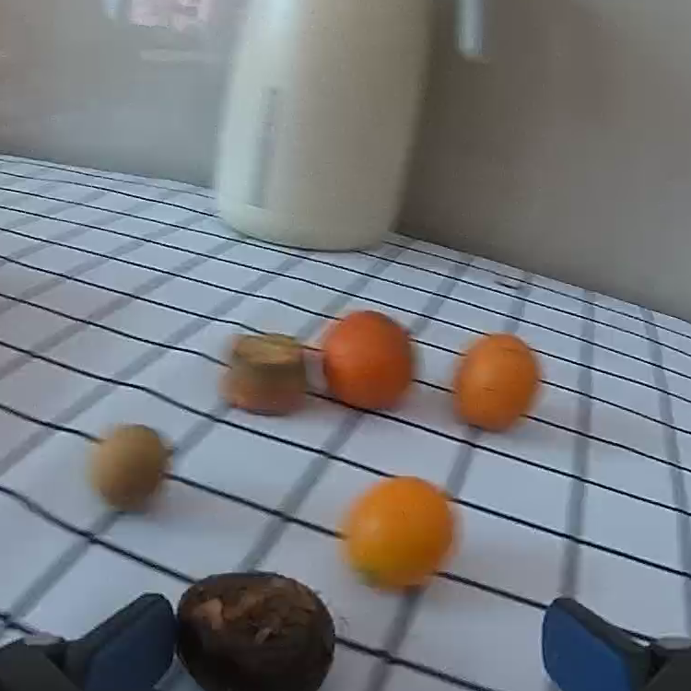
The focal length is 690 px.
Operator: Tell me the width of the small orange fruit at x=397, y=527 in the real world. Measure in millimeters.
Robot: roughly 32 millimeters
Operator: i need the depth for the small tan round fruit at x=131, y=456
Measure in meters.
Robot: roughly 0.195 meters
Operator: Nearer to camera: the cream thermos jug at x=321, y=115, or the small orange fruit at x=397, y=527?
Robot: the small orange fruit
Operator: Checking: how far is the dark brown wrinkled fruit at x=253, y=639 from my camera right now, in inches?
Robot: roughly 5.1 inches
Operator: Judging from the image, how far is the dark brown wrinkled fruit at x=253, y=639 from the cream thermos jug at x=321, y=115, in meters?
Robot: roughly 0.360 meters
